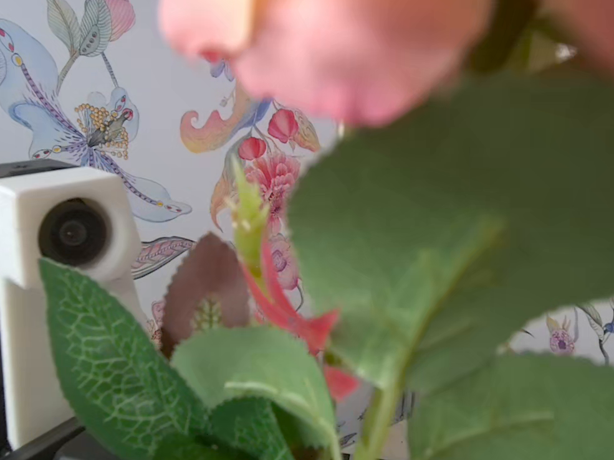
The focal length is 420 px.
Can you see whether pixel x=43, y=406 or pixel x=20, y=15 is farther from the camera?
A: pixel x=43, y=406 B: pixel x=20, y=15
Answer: B
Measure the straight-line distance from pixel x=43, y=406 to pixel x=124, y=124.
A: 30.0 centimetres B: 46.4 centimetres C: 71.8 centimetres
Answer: B
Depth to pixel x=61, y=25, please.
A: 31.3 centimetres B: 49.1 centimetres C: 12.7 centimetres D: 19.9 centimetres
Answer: B
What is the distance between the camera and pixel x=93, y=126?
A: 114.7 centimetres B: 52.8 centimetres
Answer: B
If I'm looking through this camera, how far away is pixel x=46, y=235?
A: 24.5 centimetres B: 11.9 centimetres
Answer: B
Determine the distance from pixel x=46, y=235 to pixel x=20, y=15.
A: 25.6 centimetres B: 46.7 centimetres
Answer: B
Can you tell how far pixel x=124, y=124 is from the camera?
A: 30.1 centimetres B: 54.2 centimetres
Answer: B
